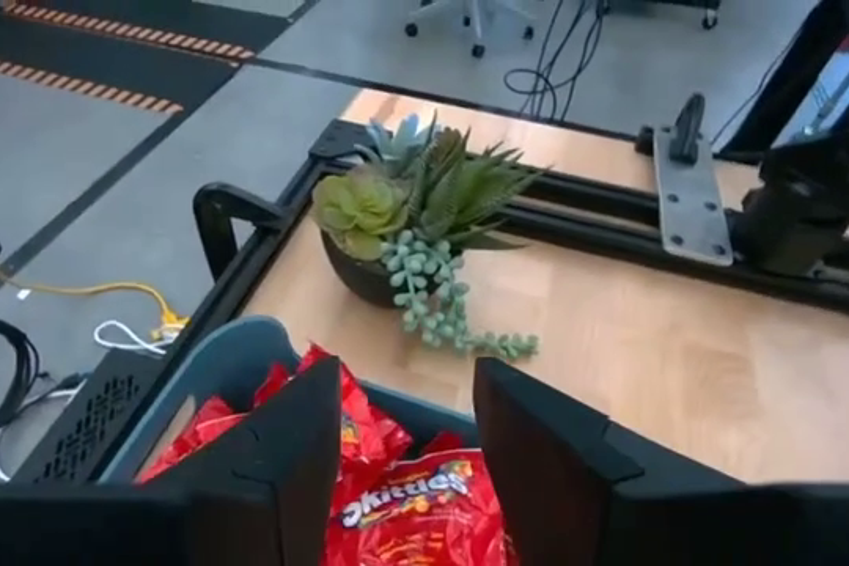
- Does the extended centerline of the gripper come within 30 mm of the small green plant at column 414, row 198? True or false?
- true
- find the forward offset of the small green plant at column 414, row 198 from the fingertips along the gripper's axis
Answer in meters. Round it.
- about 0.21 m
